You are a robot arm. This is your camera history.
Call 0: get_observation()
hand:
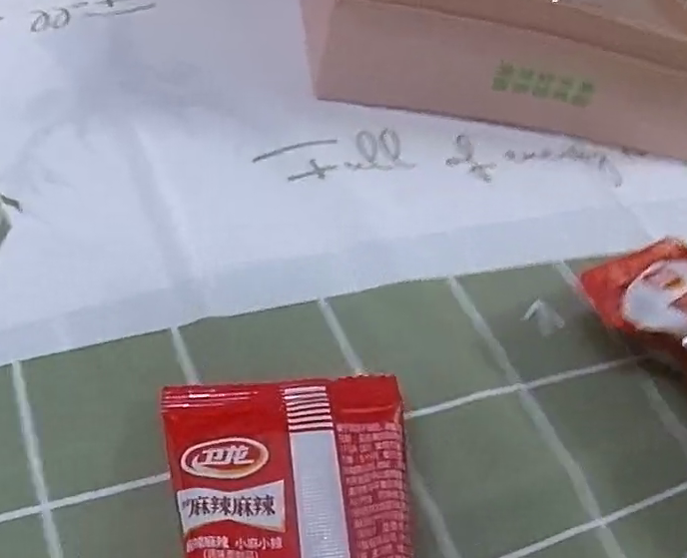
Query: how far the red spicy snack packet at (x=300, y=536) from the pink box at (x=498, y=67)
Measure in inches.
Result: 9.4 inches
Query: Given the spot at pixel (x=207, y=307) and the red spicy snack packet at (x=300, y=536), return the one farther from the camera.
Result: The spot at pixel (x=207, y=307)
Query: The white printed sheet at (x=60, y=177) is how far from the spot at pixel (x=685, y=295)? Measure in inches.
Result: 8.6 inches
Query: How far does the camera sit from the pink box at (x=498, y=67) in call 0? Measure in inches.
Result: 12.4 inches
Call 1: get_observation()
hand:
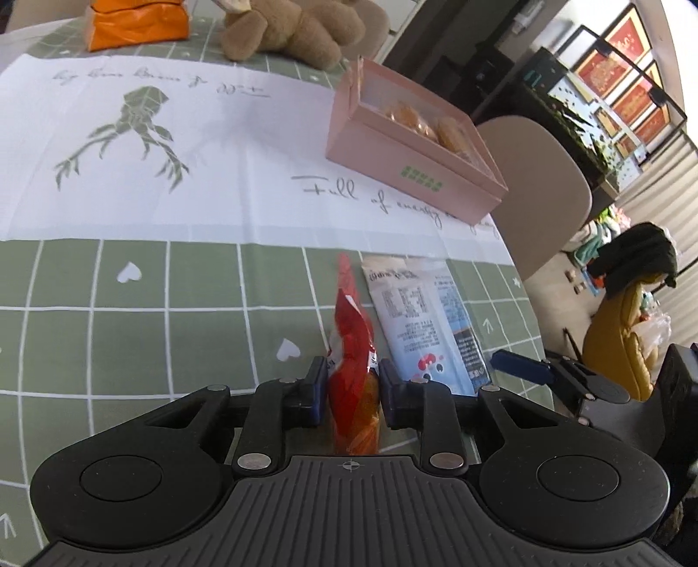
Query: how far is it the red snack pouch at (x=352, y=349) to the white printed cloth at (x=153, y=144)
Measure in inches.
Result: 9.1 inches
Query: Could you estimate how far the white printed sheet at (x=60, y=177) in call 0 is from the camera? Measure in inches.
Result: 10.2 inches
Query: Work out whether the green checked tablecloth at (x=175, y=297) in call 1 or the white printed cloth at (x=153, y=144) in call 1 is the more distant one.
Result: The white printed cloth
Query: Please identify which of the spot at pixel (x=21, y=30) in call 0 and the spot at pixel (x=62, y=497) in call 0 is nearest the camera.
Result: The spot at pixel (x=62, y=497) in call 0
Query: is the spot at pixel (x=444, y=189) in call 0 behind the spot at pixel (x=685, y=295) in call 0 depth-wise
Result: Yes
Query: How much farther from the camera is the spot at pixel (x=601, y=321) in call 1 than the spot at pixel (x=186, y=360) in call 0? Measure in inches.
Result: 45.6 inches
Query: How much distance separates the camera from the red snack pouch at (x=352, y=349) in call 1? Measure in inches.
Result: 5.3 inches
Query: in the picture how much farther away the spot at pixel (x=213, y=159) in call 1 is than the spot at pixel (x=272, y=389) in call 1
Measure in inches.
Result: 5.6 inches
